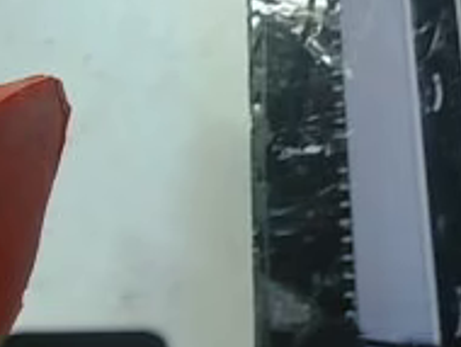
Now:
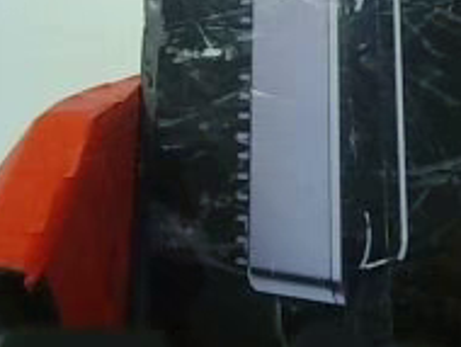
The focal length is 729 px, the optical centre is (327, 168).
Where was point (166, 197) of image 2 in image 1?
moved
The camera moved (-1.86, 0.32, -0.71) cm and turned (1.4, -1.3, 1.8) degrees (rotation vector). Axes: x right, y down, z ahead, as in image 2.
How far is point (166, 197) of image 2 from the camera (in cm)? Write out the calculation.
In image 1: it moved, so can't triangulate
Depth ≈ 11.0 cm
